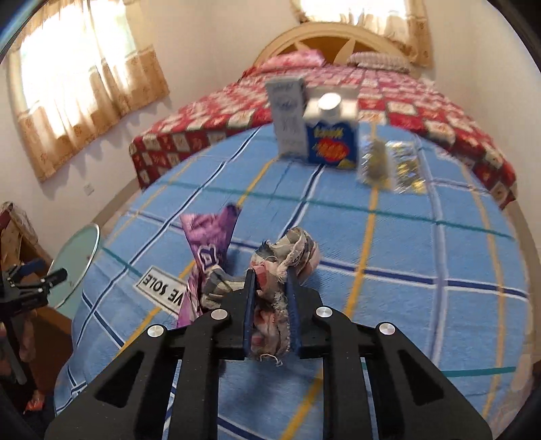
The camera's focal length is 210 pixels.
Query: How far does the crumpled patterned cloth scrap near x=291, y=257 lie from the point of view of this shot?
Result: 0.122m, roughly.
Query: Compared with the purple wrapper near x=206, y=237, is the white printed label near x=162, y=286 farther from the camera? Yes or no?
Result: yes
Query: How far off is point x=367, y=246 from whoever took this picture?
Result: Somewhere near 0.184m.
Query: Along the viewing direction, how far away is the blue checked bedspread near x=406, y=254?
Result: The depth is 0.165m.
